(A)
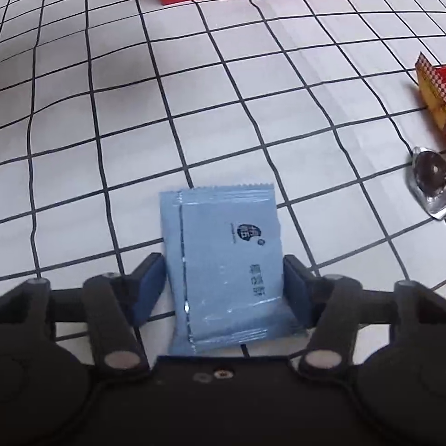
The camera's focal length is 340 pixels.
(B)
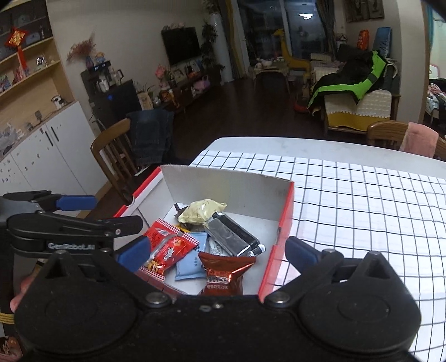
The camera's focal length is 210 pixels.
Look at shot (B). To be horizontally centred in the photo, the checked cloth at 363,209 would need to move left.
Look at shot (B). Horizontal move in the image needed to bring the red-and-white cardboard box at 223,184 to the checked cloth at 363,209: right.
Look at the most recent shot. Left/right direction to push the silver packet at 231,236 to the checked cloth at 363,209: right.
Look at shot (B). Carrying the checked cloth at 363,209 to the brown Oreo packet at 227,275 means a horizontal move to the left in the frame.
